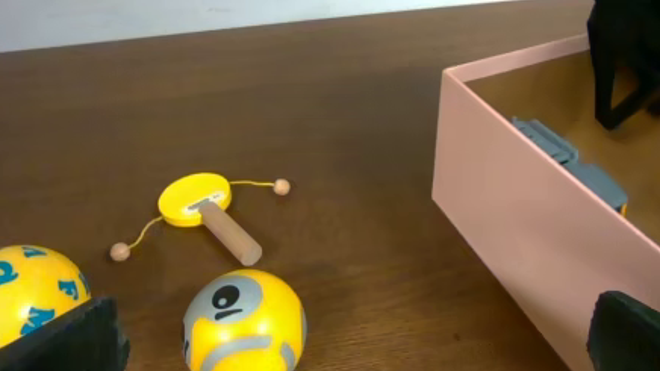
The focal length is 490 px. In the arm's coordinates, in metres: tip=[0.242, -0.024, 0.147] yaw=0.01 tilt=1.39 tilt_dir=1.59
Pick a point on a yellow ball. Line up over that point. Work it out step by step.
Yellow ball: at (18, 286)
Spot straight below the gripper: below the image
Error right in the image ≈ -0.159 m
Error up in the image ≈ 0.084 m
Image right, in the arm's axes = (cos(yaw), sin(yaw)) = (cos(0.01), sin(0.01)) = (1.000, 0.010)
Image up, in the arm's axes = (-sin(yaw), cos(yaw)) = (-0.010, 1.000)
Move = error right × image right + error up × image up = -0.159 × (1.000, 0.010) + 0.084 × (-0.010, 1.000) = (-0.160, 0.082) m
Target = tip + move = (0.242, -0.024) + (-0.160, 0.082) = (0.082, 0.058) m
Length of the move = √((-0.160)² + 0.082²) = 0.180 m
Lined up before the move (within 0.02 m)? 0.180 ≥ 0.02, so no
